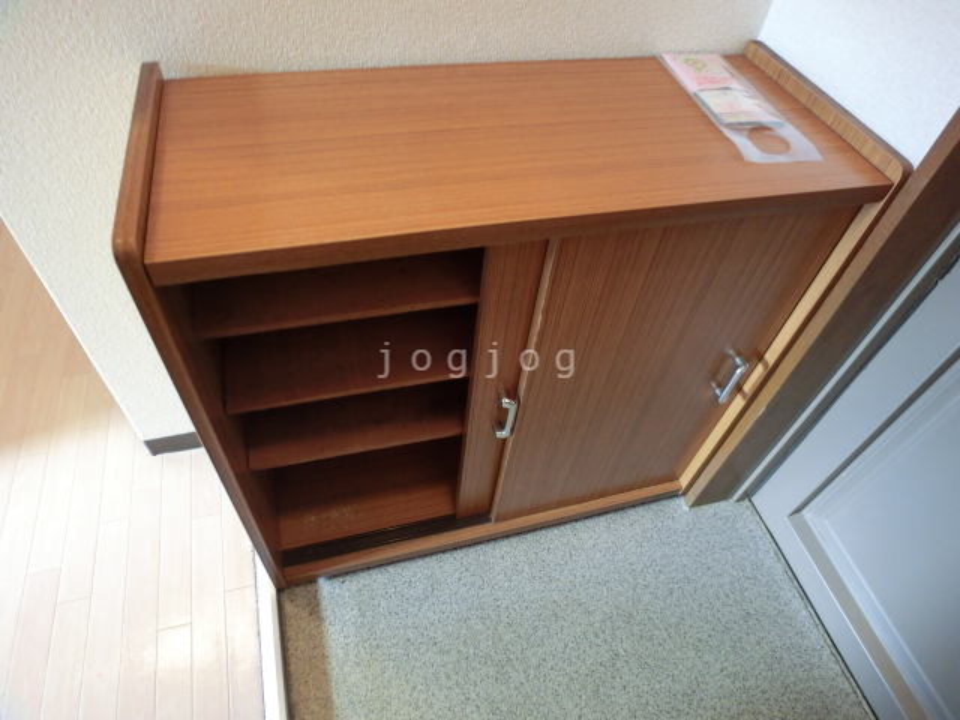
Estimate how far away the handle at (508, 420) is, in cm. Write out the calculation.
Edge pixels: (510, 397), (503, 439)
Real size ≈ 7.9 cm
Size in the image = √((510 - 503)² + (439 - 397)²) = 43 px
Focal length ≈ 580 px
Depth = focal length · real size / size in the image = 580 · 7.9 / 43 = 106.6 cm
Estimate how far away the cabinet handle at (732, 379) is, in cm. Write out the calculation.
Edge pixels: (739, 353), (717, 401)
Real size ≈ 10.4 cm
Size in the image = √((739 - 717)² + (401 - 353)²) = 53 px
Depth = focal length · real size / size in the image = 580 · 10.4 / 53 = 113.8 cm
